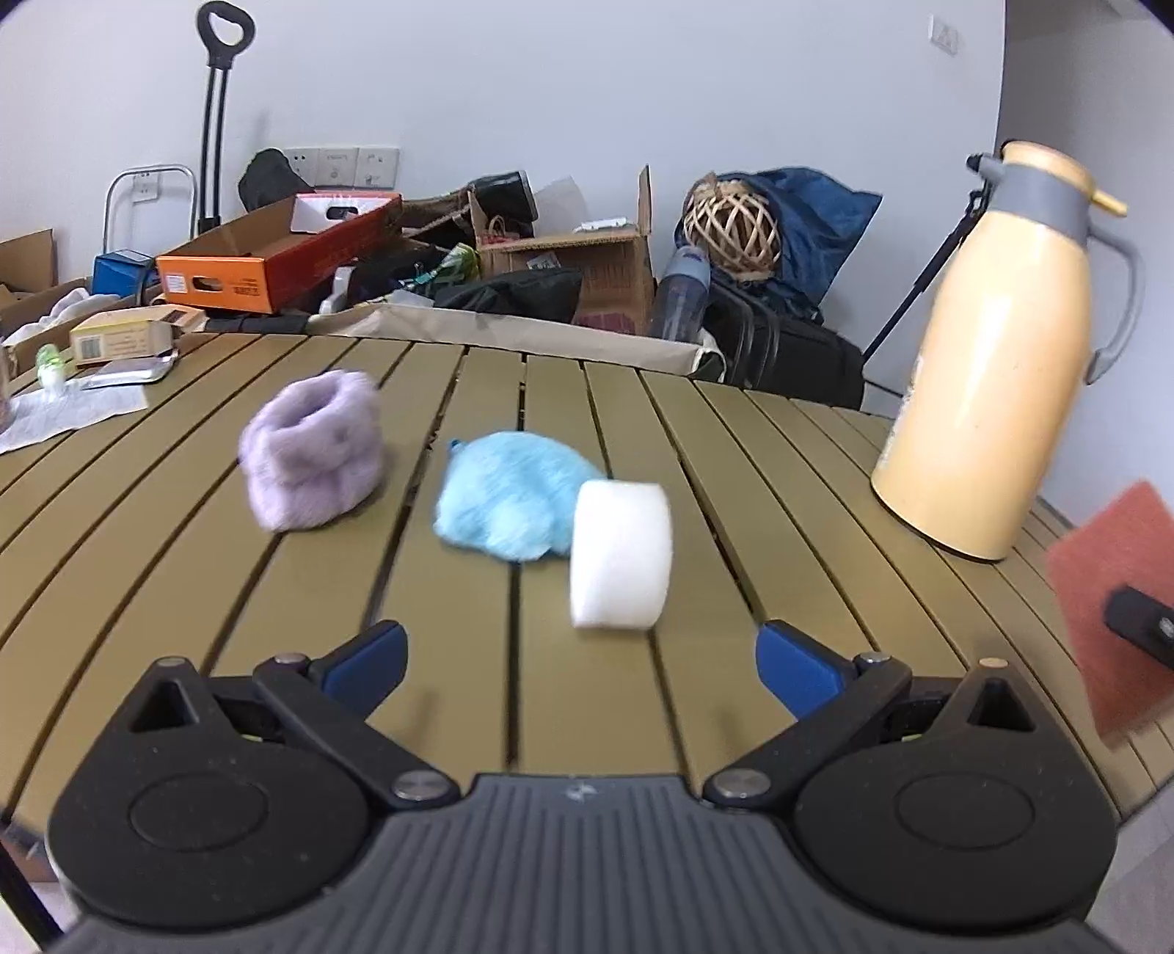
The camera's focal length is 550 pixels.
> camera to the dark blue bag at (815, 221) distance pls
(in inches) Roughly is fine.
34 inches
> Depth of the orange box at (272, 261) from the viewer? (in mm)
524 millimeters
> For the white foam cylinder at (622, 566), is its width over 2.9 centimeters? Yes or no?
yes
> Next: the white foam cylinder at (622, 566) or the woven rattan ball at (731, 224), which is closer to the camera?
the white foam cylinder
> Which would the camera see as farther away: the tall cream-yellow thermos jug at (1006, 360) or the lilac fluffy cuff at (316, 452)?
the tall cream-yellow thermos jug
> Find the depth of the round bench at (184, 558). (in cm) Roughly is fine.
21 centimeters
